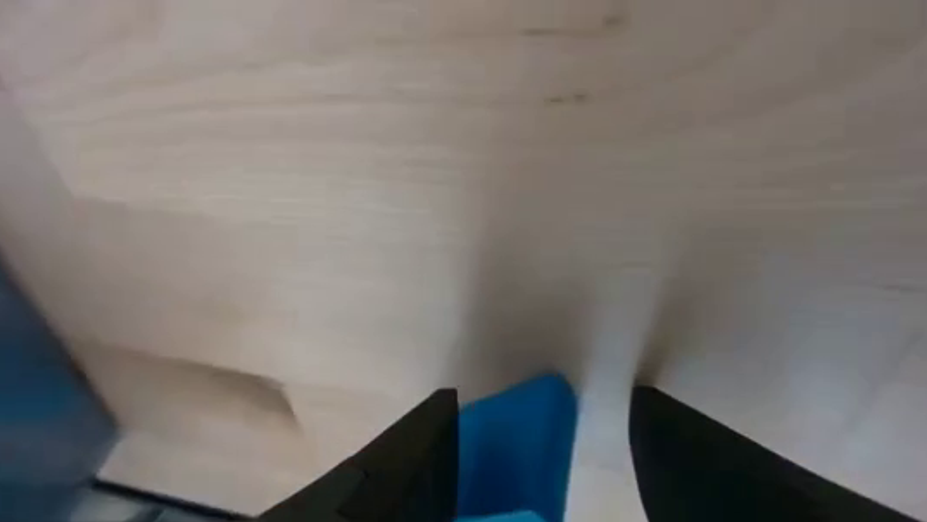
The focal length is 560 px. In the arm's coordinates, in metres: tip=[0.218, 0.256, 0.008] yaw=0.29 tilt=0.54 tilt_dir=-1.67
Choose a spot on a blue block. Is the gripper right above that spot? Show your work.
Blue block: at (511, 458)
Where the gripper would land: (540, 407)
Error right in the picture ≈ -0.004 m
Error up in the picture ≈ -0.002 m
Picture right, in the arm's axes = (cos(yaw), sin(yaw)) = (cos(0.29), sin(0.29)) = (0.958, 0.286)
Picture up, in the arm's axes = (-sin(yaw), cos(yaw)) = (-0.286, 0.958)
Move = error right × picture right + error up × picture up = -0.004 × (0.958, 0.286) + (-0.002) × (-0.286, 0.958) = (-0.003, -0.003) m
New position = tip + move = (0.218, 0.256) + (-0.003, -0.003) = (0.215, 0.253) m
Length of the move = √((-0.003)² + (-0.003)²) = 0.004 m
Lined up (within 0.02 m)? 0.004 < 0.02, so yes
